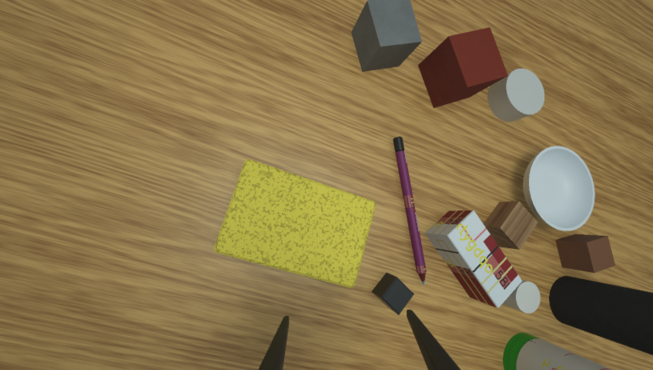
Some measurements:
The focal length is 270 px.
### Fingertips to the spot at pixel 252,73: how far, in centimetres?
21.6 centimetres, roughly.

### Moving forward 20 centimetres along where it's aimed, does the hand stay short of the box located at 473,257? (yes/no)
no

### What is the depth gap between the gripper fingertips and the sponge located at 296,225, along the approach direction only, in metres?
0.074 metres more.

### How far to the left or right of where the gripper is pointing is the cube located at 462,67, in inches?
Best guess: 4.5 inches to the right.

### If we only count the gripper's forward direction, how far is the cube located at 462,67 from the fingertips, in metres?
That'd be 0.136 metres.

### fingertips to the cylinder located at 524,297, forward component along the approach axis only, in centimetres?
9.6 centimetres or so.

